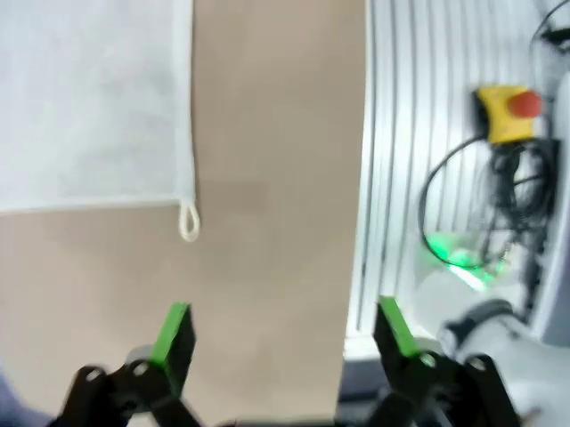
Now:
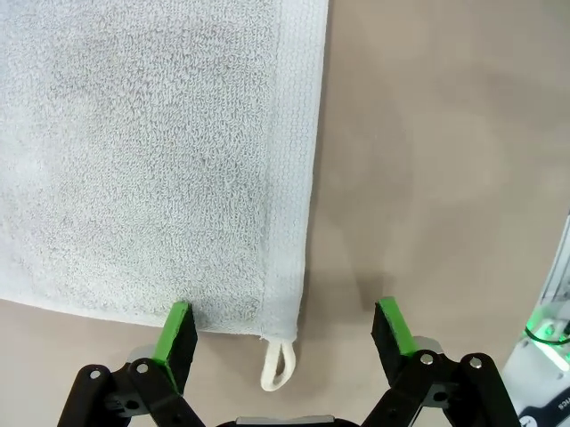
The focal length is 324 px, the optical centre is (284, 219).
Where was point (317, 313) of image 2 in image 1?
[203, 185]
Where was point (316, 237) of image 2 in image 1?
[196, 144]
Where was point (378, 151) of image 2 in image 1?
[218, 101]
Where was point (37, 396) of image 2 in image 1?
[56, 282]
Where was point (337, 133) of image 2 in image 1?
[199, 96]
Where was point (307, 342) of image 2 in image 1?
[201, 204]
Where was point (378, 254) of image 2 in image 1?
[226, 150]
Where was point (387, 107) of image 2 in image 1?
[220, 81]
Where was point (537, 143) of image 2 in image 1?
[315, 83]
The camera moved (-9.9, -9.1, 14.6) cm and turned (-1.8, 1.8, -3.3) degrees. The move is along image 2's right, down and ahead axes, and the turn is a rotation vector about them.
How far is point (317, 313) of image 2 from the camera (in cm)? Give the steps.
Same point in image 1: (203, 185)
Lens distortion: small
Without the rotation = (203, 185) rotated by (1.8, -1.8, 3.3) degrees = (194, 169)
Shift in y = 169 - 313 = -144 px
Pixels from centre = 169 - 219 = -50 px
Depth = (focal length * move down - pixels from centre * move ahead) / shift = (324 * (-9.1) - (-50) * 14.6) / (-144) = (-2948.4 - (-730)) / (-144) = -2218.4 / (-144) = 15.4 cm
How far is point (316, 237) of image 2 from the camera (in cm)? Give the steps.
Same point in image 1: (196, 144)
Lens distortion: small
Without the rotation = (196, 144) rotated by (1.8, -1.8, 3.3) degrees = (189, 127)
Shift in x = 189 - 316 = -127 px
Pixels from centre = 189 - 284 = -95 px
Depth = (focal length * move right - pixels from centre * move ahead) / shift = (324 * (-9.9) - (-95) * 14.6) / (-127) = (-3207.6 - (-1387)) / (-127) = -1820.6 / (-127) = 14.3 cm
